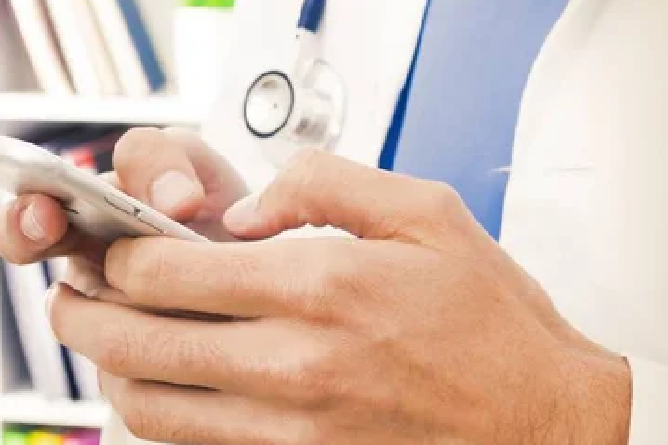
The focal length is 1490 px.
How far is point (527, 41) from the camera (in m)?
0.62
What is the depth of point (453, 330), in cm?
51.2
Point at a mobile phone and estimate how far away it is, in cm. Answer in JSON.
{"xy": [51, 181], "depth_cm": 50.9}
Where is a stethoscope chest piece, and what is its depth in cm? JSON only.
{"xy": [296, 105], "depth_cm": 66.4}
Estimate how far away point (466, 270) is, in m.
0.51
